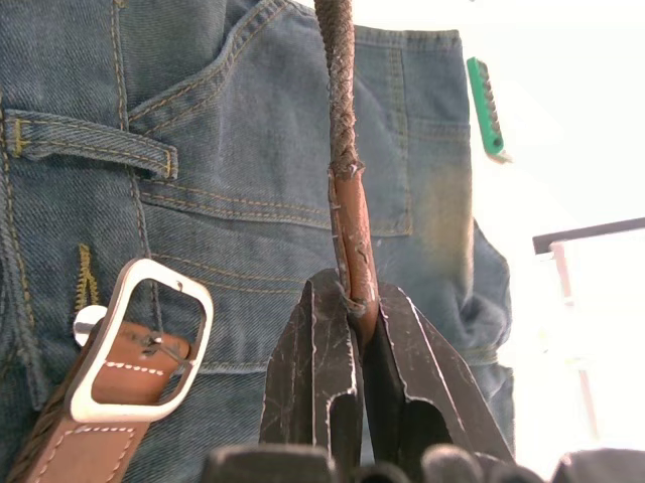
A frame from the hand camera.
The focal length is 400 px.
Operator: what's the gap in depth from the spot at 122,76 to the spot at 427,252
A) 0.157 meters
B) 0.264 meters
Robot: A) 0.157 meters
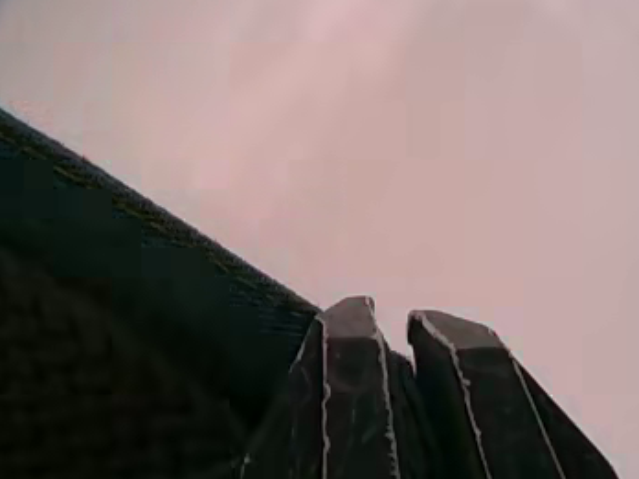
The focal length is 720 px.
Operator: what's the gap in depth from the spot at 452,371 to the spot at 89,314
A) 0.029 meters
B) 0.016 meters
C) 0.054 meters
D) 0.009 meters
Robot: C) 0.054 meters
